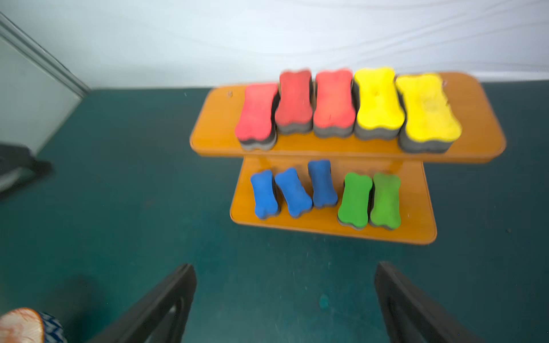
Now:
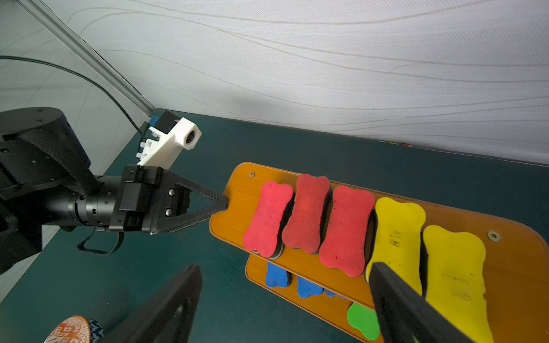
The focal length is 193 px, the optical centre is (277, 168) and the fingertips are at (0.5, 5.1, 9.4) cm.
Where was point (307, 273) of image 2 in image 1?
[305, 147]
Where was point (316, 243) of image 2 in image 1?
[309, 113]
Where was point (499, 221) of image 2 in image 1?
[445, 72]
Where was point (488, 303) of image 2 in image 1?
[450, 107]
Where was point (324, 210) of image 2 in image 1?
[310, 91]
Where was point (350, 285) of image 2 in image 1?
[345, 145]
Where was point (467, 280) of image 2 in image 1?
[433, 99]
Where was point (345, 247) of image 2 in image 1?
[336, 108]
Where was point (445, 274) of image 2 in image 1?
[418, 99]
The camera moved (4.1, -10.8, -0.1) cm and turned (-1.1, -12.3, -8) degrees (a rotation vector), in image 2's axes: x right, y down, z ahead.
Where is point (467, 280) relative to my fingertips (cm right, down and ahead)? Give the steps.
Match in image 1: (433, 99)
Lens distortion: small
Without the rotation = (433, 99) rotated by (1.1, 12.3, 8) degrees = (531, 109)
Disparity in y = 109 - 280 = -171 px
Pixels from centre = 109 - 168 = -59 px
Depth = (focal length * move down - pixels from centre * move ahead) / disparity = (193 * (-10.8) - (-59) * (-0.1)) / (-171) = (-2084.4 - 5.9) / (-171) = -2090.3 / (-171) = 12.2 cm
Right of the camera ≈ 12.0 cm
Down from the camera ≈ 6.7 cm
From the fingertips = (right, down, depth) - fingertips = (12.0, 6.7, 12.2) - (0.5, 5.1, 9.4) = (11.5, 1.6, 2.8) cm
Is that point where the fingertips would close? no
